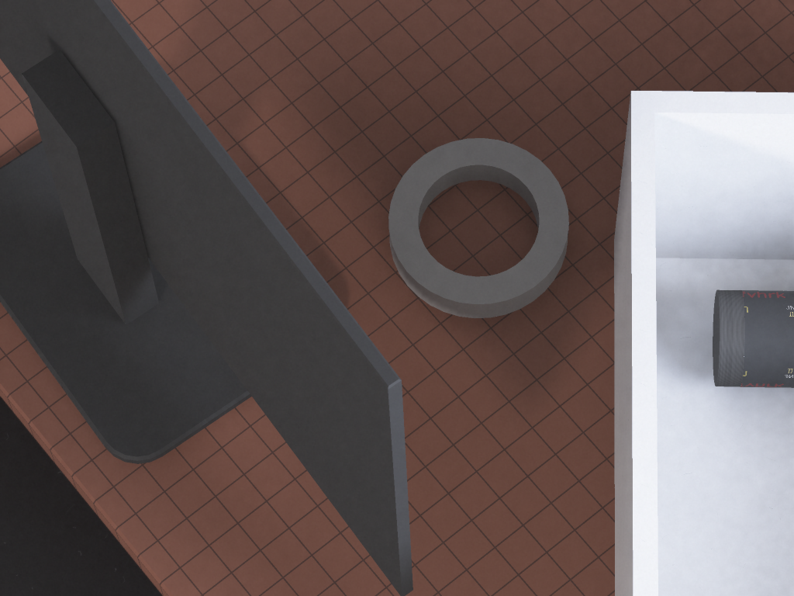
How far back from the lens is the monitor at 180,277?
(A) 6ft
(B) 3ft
(A) 6ft
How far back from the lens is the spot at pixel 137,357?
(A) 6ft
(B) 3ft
(A) 6ft
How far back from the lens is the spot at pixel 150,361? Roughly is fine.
6ft
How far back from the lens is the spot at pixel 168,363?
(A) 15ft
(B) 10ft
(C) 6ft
(C) 6ft
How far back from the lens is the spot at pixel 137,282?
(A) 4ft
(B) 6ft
(B) 6ft
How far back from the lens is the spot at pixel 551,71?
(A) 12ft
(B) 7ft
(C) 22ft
(B) 7ft
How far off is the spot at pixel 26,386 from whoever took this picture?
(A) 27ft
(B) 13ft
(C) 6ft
(C) 6ft
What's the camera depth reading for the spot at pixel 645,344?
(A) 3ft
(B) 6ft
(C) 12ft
(B) 6ft
